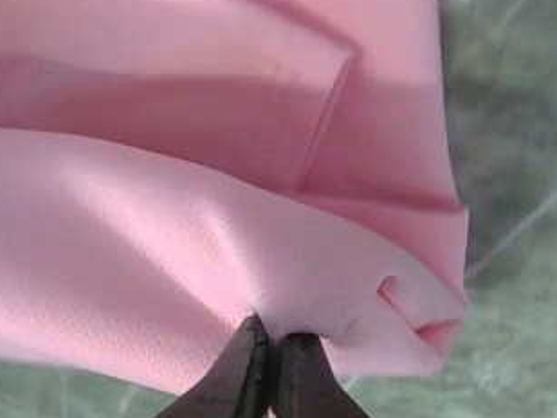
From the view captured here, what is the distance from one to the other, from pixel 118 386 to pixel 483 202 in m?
0.240

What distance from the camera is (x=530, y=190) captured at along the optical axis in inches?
8.46

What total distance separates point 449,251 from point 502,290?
0.038 metres

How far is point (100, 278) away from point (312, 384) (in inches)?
3.01

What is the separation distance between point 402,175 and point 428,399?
0.126 metres

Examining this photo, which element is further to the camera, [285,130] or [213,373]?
[285,130]

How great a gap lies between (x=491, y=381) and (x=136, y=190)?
0.584 ft

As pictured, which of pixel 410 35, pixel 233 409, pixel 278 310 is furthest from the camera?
pixel 410 35

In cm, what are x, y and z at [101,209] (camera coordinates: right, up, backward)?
(-4.1, 0.0, -16.7)

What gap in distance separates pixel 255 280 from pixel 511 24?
0.100 meters

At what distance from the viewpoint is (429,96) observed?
199mm

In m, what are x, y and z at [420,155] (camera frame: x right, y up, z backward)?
(0.042, 0.016, -0.210)

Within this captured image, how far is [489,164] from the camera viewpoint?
215 millimetres

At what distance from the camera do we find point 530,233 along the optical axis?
0.739 feet

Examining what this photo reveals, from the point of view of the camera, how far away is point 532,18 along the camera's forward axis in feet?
0.601

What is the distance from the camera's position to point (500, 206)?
22.3 centimetres

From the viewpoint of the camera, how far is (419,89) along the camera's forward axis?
0.198 m

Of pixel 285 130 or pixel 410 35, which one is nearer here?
pixel 410 35

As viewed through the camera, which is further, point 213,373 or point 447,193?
point 447,193

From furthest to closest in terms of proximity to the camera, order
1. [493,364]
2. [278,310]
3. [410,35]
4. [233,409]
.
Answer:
[493,364] > [410,35] > [278,310] > [233,409]

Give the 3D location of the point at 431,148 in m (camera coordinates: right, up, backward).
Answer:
(0.045, 0.018, -0.208)

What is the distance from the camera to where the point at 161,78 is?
22.4 centimetres

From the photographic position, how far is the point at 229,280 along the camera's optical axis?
150 mm
